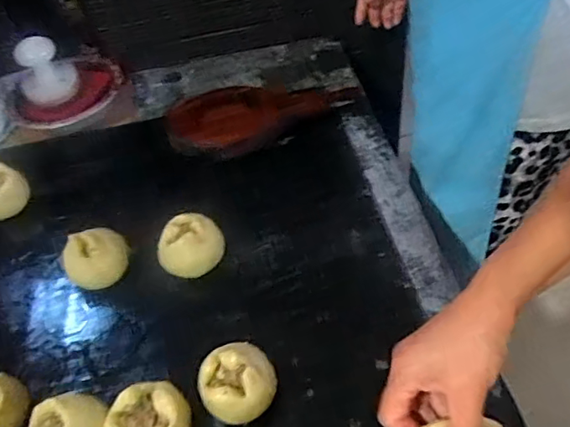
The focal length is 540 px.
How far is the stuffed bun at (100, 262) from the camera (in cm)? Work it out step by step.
Edges: (60, 257), (129, 257)
Actual size ≈ 8.2 cm
Size in pixels = 129 - 60 = 69 px
Depth = focal length * actual size / size in pixels = 540 * 8.2 / 69 = 64.2 cm
